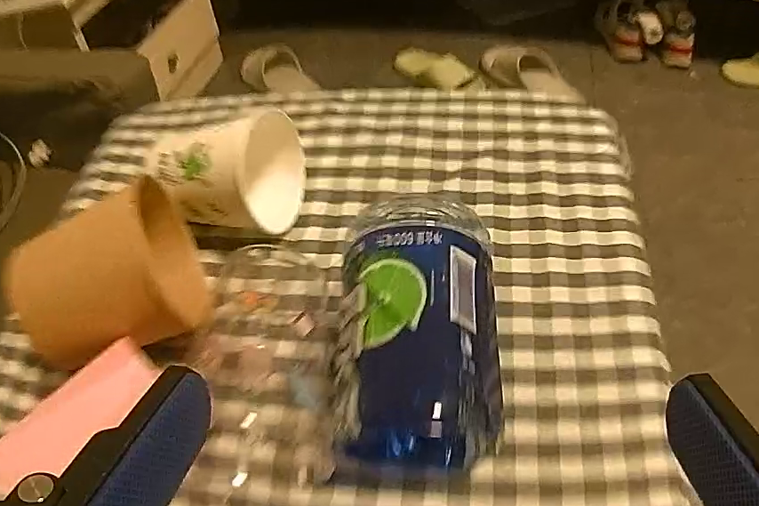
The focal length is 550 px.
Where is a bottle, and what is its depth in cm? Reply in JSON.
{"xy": [420, 339], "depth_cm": 20.2}
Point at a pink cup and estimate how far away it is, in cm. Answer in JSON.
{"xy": [65, 419], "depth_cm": 18.4}
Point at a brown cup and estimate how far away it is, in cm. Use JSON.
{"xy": [109, 281], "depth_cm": 21.6}
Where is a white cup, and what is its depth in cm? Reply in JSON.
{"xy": [238, 170], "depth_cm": 26.8}
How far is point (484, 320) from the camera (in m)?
0.221
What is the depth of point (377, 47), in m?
1.373
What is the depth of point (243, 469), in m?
0.227
